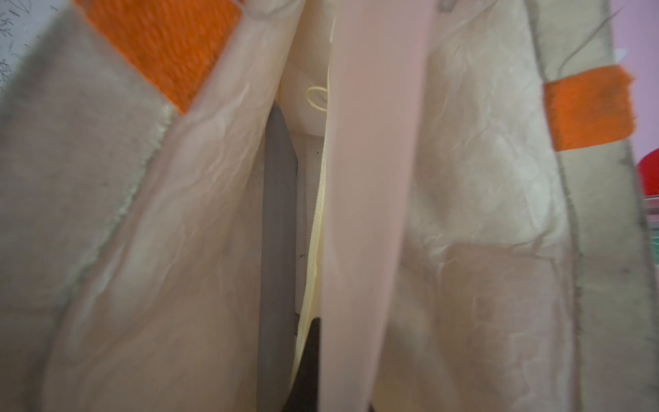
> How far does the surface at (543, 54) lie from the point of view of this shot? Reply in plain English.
125 millimetres, roughly.
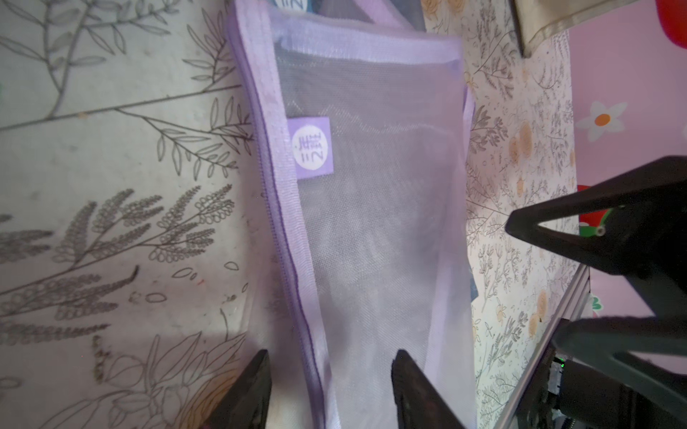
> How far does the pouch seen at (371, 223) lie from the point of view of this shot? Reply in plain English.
117 millimetres, roughly.
